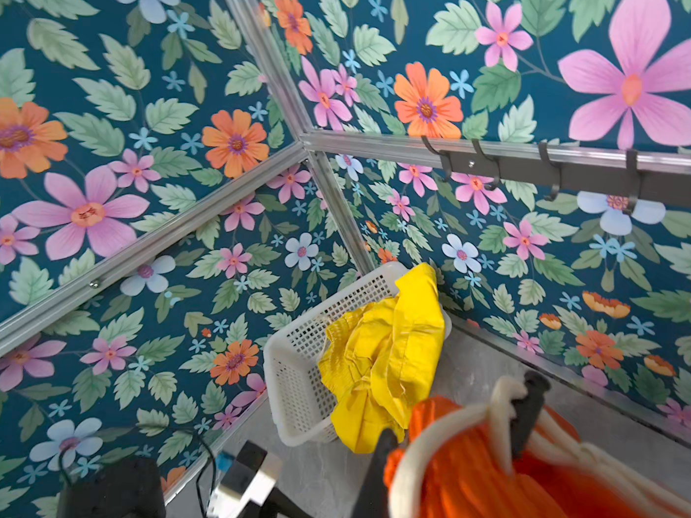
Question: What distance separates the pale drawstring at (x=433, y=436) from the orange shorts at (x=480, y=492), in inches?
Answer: My estimate is 0.5 inches.

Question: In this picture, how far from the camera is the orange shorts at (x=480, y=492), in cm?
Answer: About 5.9 centimetres.

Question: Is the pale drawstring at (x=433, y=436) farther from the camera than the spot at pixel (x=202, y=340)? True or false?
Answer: False

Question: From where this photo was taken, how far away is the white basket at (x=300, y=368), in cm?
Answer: The white basket at (x=300, y=368) sits about 79.0 centimetres away.

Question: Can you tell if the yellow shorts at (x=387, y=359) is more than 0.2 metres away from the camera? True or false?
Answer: True

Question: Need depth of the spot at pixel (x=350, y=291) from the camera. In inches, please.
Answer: Approximately 30.8 inches.

